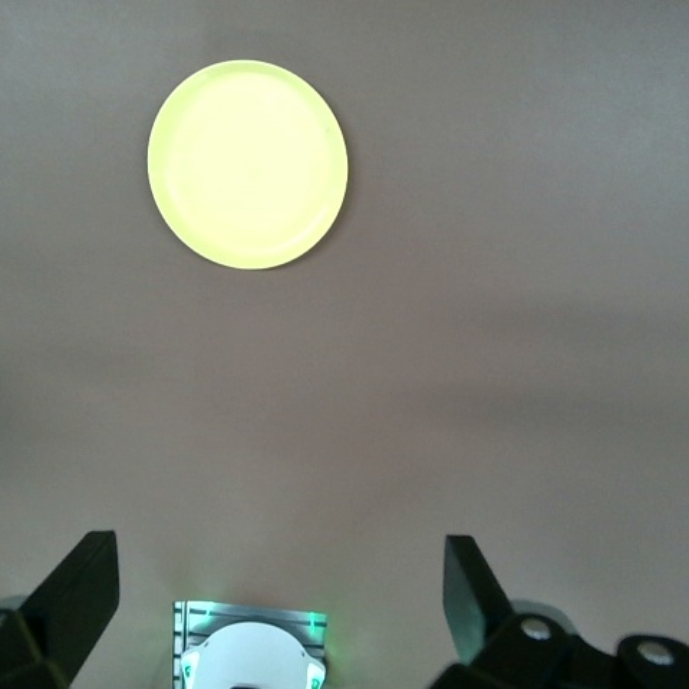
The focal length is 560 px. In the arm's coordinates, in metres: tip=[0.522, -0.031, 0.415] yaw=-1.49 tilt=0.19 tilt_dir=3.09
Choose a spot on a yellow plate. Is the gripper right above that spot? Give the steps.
Yellow plate: pixel (249, 165)
Spot straight below the gripper: (319, 282)
Gap right in the image ≈ -0.065 m
Gap up in the image ≈ 0.113 m
Image right, in the arm's axes = (cos(yaw), sin(yaw)) = (cos(-1.49), sin(-1.49)) = (0.081, -0.997)
Image up, in the arm's axes = (-sin(yaw), cos(yaw)) = (0.997, 0.081)
Move = gap right * image right + gap up * image up = -0.065 * (0.081, -0.997) + 0.113 * (0.997, 0.081) = (0.107, 0.074) m
New position = tip + move = (0.522, -0.031) + (0.107, 0.074) = (0.629, 0.043) m
Distance to move = sqrt(0.107^2 + 0.074^2) = 0.130 m
Lined up (within 0.02 m)? 0.130 >= 0.02, so no
